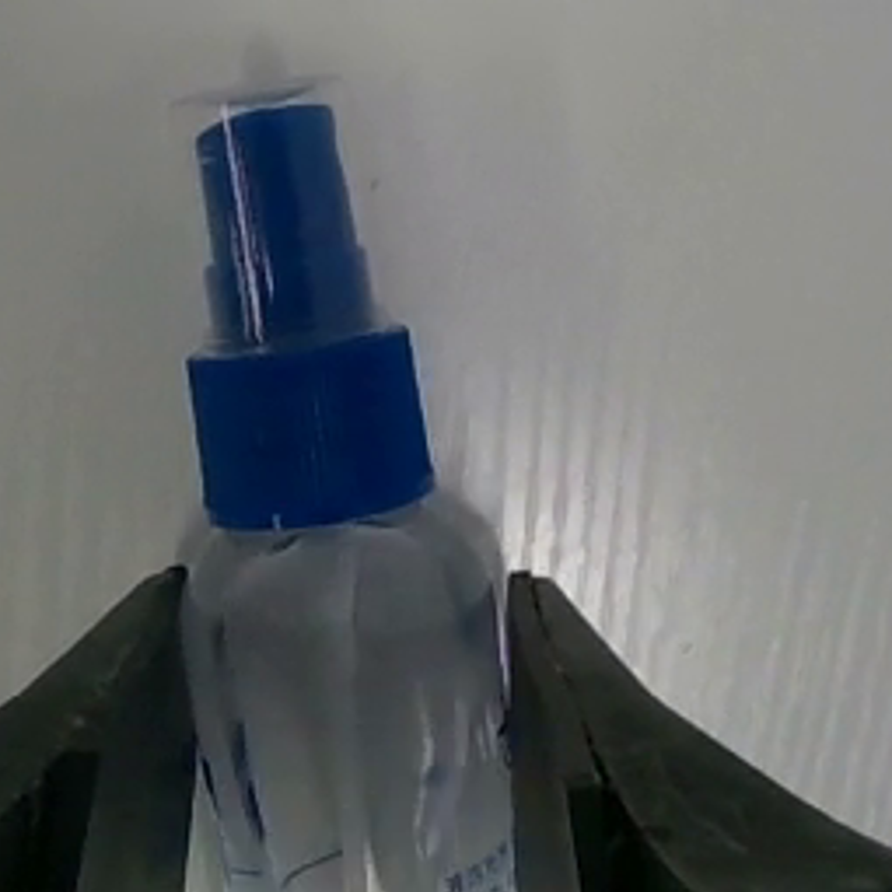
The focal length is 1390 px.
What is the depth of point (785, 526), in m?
0.162
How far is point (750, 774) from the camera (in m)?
0.091
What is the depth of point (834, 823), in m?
0.082
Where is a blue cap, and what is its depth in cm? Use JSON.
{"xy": [302, 383], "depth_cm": 12.6}
